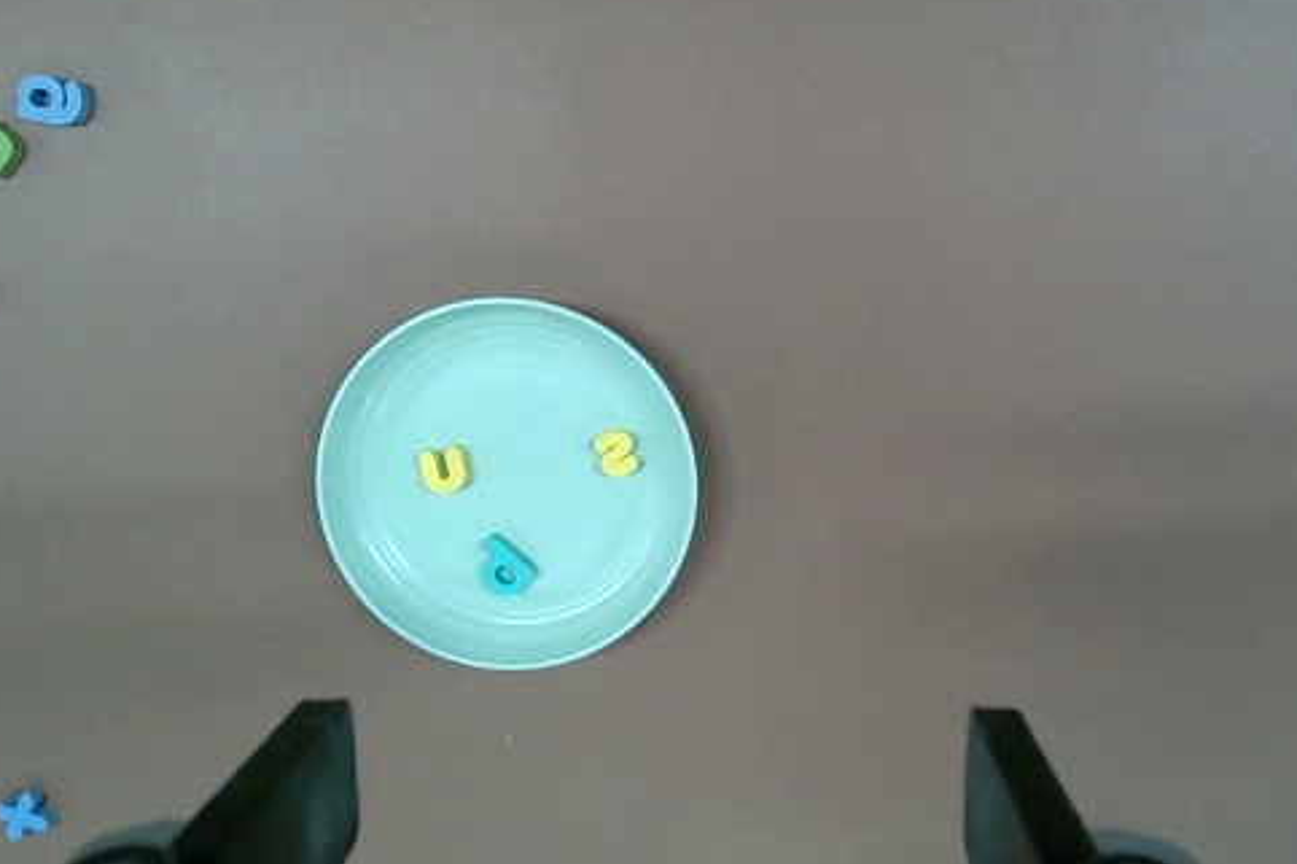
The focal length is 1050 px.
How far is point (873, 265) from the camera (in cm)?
54.9
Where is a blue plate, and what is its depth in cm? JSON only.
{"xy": [574, 461], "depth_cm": 55.8}
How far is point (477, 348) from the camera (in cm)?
55.0
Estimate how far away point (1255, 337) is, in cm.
55.2
